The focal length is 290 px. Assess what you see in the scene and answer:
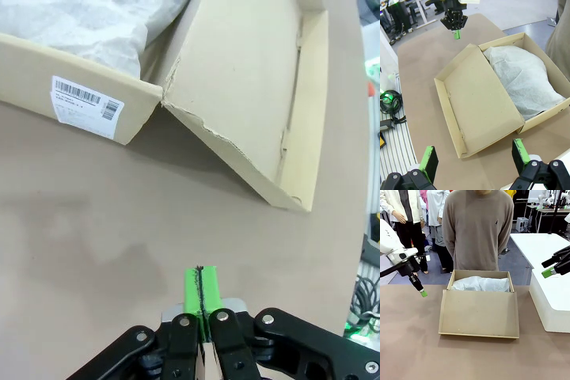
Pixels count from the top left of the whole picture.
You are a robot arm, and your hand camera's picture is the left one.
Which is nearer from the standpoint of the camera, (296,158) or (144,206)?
(144,206)

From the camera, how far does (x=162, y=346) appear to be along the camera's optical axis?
0.296 feet

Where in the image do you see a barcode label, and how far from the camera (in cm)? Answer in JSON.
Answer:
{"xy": [87, 107], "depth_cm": 18.4}

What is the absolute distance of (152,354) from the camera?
0.284 ft

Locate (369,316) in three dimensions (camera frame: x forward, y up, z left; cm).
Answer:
(50.4, -27.4, -40.1)

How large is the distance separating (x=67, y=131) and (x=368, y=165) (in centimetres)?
44.7

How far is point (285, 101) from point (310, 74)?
67 mm

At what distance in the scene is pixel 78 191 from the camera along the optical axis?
24.0cm

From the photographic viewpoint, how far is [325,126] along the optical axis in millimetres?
377

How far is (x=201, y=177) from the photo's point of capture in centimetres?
28.9

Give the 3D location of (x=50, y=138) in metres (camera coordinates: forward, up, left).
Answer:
(0.233, 0.047, 0.124)

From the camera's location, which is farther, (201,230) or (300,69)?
(300,69)

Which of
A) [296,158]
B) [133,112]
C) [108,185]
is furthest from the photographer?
[296,158]

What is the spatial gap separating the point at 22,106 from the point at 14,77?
63mm

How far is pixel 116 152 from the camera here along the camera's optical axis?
10.12 inches

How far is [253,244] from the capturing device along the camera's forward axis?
307 millimetres

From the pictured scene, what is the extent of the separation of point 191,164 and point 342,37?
0.422m

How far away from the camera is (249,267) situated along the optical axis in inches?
11.93
